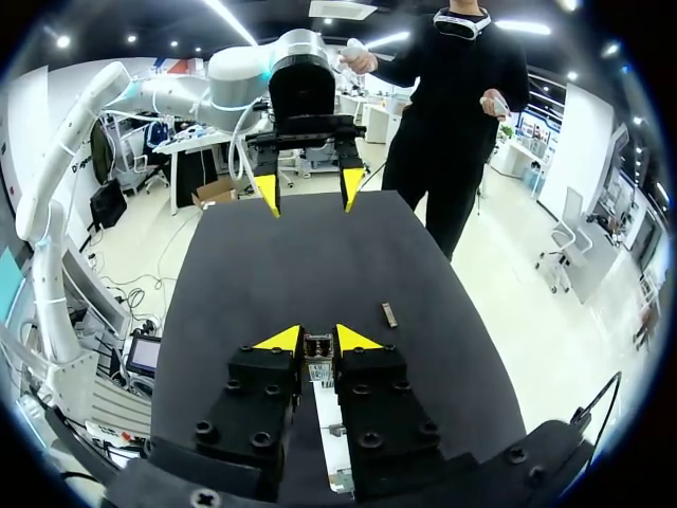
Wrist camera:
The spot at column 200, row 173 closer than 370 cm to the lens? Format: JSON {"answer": true}
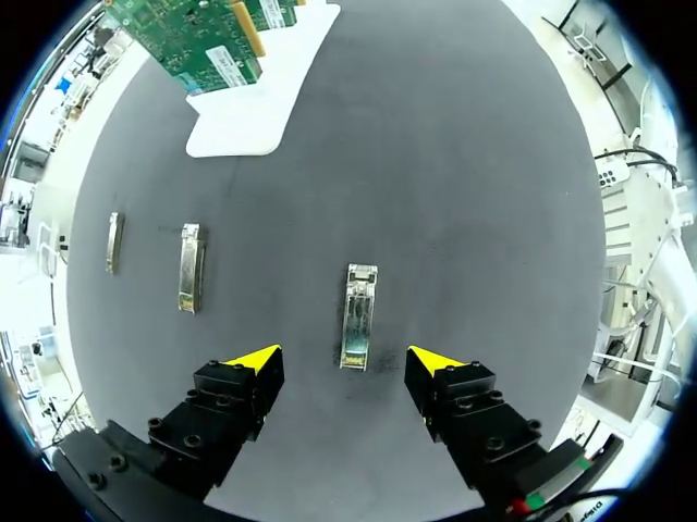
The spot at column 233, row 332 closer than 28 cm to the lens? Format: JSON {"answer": true}
